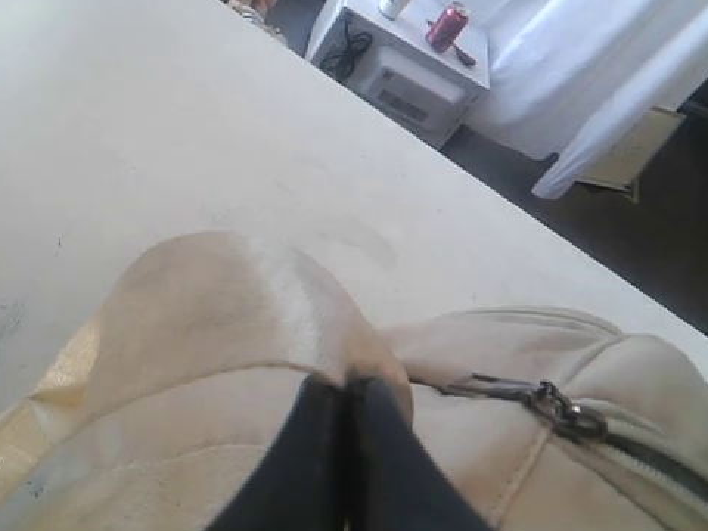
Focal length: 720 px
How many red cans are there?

One

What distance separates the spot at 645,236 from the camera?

about 3.0 m

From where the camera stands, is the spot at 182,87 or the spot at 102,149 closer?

the spot at 102,149

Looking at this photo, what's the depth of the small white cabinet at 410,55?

about 2.4 m

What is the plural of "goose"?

Geese

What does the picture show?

A beige fabric bag with a dark zipper lies on a white surface, with a can on a white appliance and some white cloth in the background.

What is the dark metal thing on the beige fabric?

A zipper

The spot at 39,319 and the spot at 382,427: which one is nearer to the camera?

the spot at 382,427

